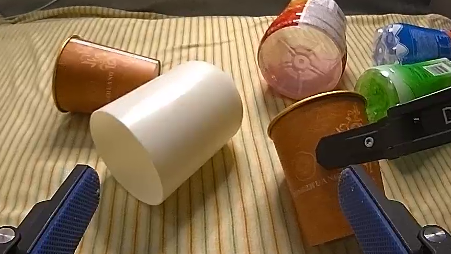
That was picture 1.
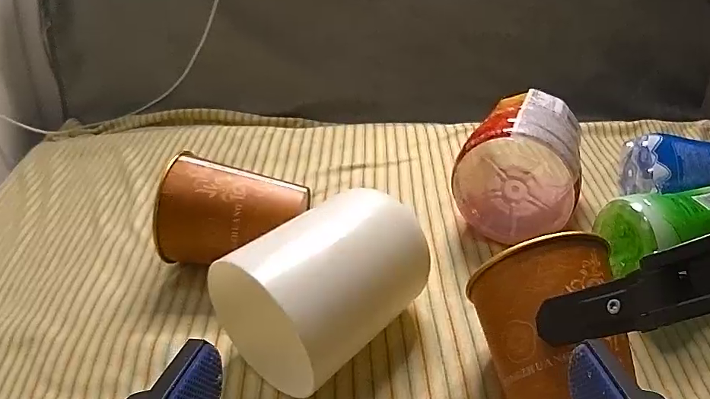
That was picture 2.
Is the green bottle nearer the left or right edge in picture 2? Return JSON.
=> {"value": "right"}
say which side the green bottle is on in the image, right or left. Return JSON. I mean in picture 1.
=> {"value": "right"}
